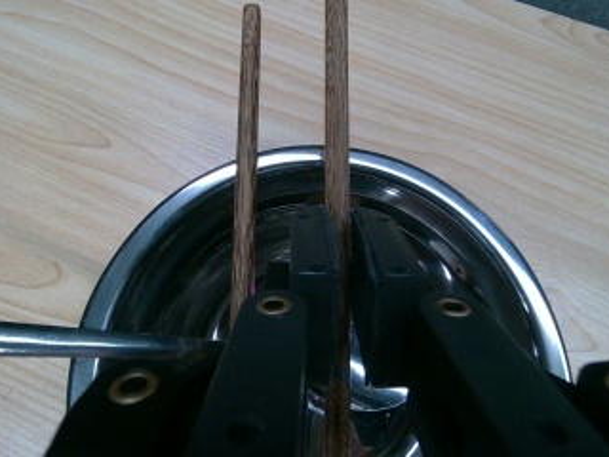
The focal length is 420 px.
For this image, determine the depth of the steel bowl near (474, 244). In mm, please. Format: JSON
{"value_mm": 130}

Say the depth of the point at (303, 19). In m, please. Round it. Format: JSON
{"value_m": 0.23}

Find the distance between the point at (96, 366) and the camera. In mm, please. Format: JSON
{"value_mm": 113}

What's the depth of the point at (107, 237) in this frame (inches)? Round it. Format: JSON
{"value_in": 7}

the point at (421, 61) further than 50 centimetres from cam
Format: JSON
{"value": false}

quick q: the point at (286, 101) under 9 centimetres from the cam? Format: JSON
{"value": false}

